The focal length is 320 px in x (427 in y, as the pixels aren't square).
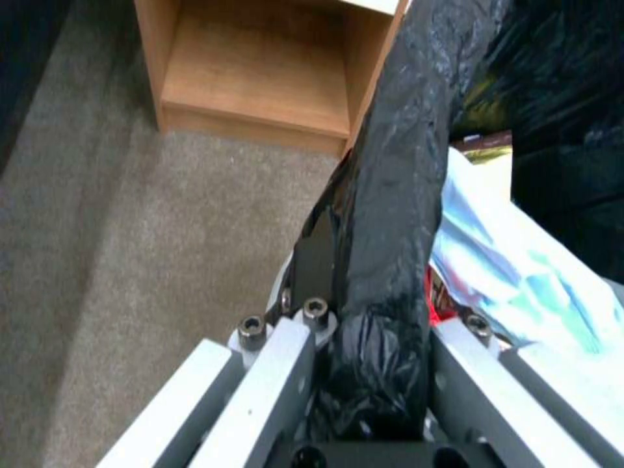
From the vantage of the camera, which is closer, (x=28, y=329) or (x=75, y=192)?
(x=28, y=329)

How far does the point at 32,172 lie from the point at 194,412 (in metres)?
0.666

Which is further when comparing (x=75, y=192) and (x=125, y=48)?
(x=125, y=48)

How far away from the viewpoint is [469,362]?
75 millimetres

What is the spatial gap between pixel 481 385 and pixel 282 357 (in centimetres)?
4.5

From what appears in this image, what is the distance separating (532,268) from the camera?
0.575ft

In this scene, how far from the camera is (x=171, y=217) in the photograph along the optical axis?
57.3cm

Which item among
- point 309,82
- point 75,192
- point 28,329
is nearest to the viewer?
point 28,329

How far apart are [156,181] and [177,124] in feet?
0.337

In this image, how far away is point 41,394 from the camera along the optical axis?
1.433ft

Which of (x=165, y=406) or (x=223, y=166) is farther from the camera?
(x=223, y=166)

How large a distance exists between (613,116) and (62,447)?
0.622 metres

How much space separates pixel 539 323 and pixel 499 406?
0.495ft

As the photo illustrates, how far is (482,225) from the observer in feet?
0.578

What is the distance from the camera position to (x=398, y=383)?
75mm

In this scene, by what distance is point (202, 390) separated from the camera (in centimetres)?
7.2

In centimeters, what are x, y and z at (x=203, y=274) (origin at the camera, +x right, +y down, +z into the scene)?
(-18.7, 5.4, 55.0)

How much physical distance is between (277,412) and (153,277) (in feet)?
1.728

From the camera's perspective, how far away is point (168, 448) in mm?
61

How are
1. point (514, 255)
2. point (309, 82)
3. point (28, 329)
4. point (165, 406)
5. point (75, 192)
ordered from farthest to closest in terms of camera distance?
point (309, 82) → point (75, 192) → point (28, 329) → point (514, 255) → point (165, 406)

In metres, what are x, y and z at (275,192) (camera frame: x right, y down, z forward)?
(-0.070, -0.063, 0.645)

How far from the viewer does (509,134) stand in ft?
0.685

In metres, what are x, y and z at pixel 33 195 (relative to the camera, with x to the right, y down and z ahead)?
(-0.467, -0.047, 0.528)
